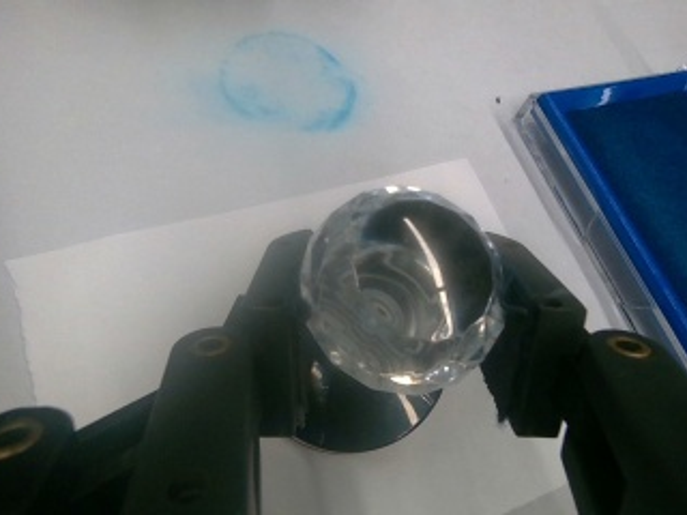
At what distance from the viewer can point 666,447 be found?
5.1cm

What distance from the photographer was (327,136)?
6.35 inches

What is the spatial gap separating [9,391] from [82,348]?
1.8 cm

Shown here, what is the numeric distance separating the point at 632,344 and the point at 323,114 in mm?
125

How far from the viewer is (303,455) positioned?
4.60 inches

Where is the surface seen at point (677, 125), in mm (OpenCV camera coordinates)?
(132, -52, 180)

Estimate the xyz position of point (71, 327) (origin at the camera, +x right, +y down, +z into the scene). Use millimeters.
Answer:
(-70, 18, 121)

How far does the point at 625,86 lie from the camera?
18.1cm

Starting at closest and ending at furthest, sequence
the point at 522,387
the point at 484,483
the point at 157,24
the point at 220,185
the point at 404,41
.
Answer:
the point at 522,387
the point at 484,483
the point at 220,185
the point at 157,24
the point at 404,41

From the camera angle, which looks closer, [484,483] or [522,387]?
[522,387]

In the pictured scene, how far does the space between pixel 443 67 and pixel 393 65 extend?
2.1cm

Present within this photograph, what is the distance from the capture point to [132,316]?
0.125 m

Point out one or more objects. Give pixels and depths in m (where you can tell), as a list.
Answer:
- white paper sheet [144, 290]: 0.128 m
- blue ink ring [288, 80]
- clear faceted knob [398, 286]

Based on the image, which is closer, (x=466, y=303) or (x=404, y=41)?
(x=466, y=303)

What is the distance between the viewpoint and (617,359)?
66mm

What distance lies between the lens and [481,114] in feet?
0.591

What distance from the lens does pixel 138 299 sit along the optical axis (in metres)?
0.127
